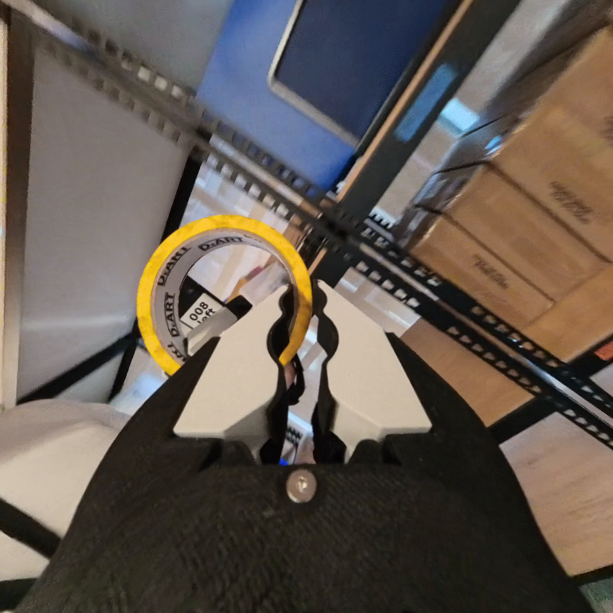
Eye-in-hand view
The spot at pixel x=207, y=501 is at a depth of 4.8 centimetres.
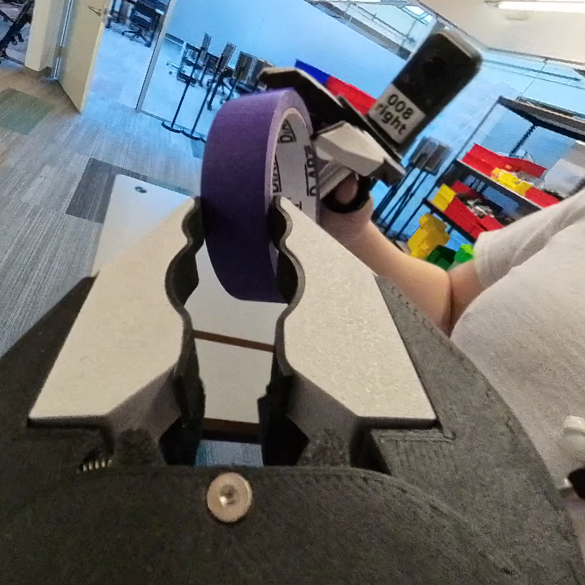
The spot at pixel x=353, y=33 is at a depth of 411.4 centimetres.
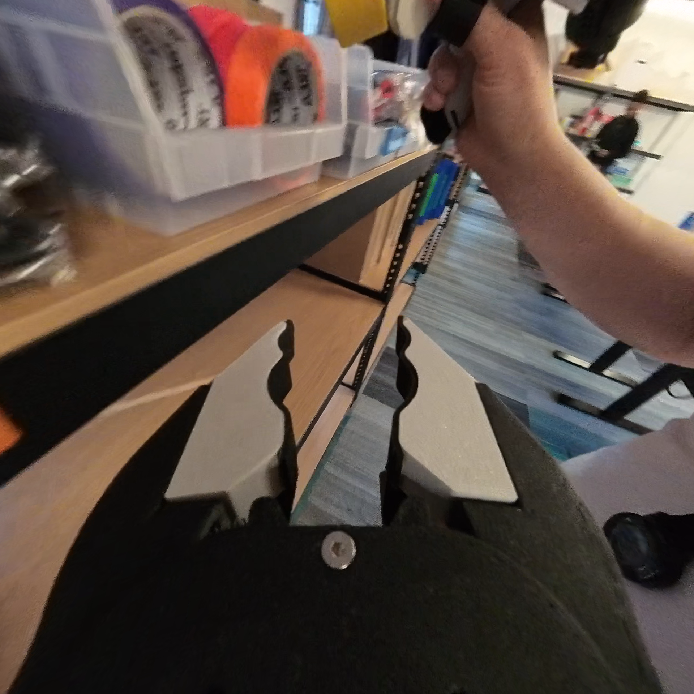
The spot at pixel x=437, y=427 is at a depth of 7.7 centimetres.
